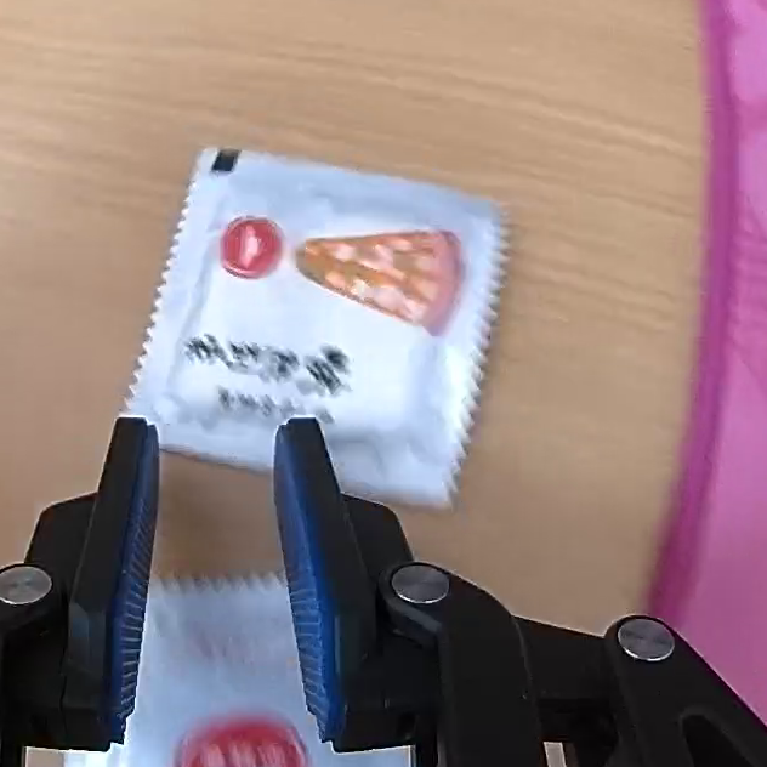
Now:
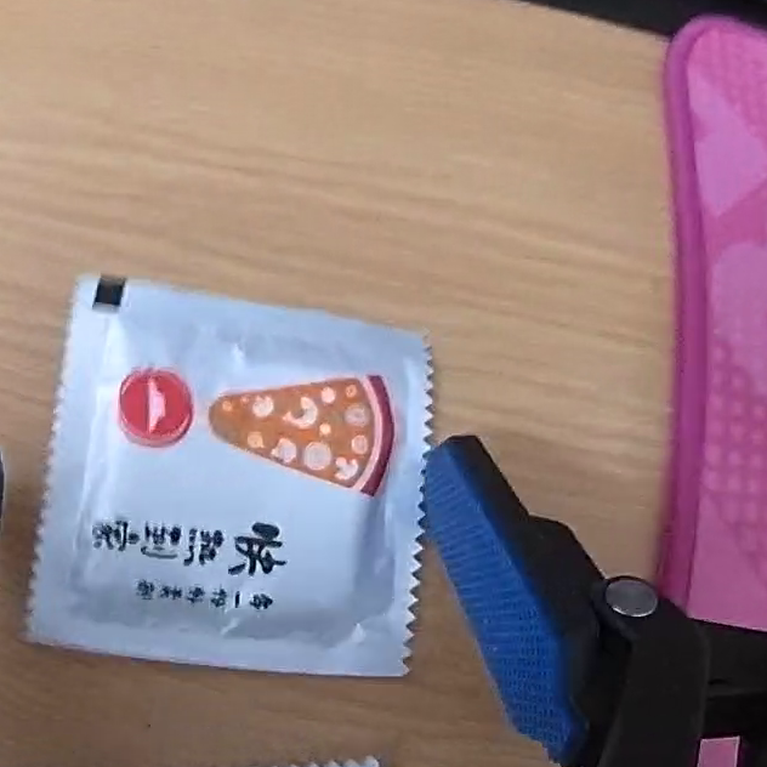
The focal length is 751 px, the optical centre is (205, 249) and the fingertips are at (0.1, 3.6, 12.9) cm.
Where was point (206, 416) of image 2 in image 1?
[293, 257]
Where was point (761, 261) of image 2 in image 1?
out of view
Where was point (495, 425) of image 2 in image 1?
[542, 276]
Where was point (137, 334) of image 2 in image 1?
[244, 192]
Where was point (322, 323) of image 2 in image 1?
[399, 186]
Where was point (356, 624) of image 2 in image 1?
[410, 446]
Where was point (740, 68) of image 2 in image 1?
out of view
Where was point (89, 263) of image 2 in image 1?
[190, 139]
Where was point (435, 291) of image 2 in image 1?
[489, 161]
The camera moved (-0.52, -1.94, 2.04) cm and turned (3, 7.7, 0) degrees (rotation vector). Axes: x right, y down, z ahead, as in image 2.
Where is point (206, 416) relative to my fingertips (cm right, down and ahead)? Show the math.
Match in image 1: (293, 257)
Lens distortion: small
Corrected for the turn = (293, 257) rotated by (-3, -7.7, 0) degrees = (192, 296)
Disparity in y = 296 - 416 = -120 px
Pixels from centre = 296 - 249 = 47 px
Depth = (focal length * move down - pixels from centre * move ahead) / disparity = (751 * (-1.94) - 47 * 2.04) / (-120) = (-1456.94 - 95.88) / (-120) = -1552.82 / (-120) = 12.9 cm
Right of the camera = (x - centre x) * depth / focal length = (206 - 205) * 12.9 / 751 = 0.0 cm
Down from the camera = (y - centre y) * depth / focal length = (416 - 249) * 12.9 / 751 = 2.9 cm
Offset = (right, down, depth) - fingertips = (0.0, 2.9, 12.9) - (0.1, 3.6, 12.9) = (-0.1, -0.7, 0.0) cm
Between the fingers? yes
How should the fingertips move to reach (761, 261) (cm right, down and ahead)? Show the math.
Match in image 1: out of view, so can't triangulate
Estimated depth ≈ 13.4 cm
Right of the camera ≈ 12.5 cm
Down from the camera ≈ 0.3 cm
Offset = (right, down, depth) - fingertips = (12.5, 0.3, 13.4) - (0.1, 3.6, 12.9) = (12.4, -3.3, 0.5) cm
Between the fingers? no
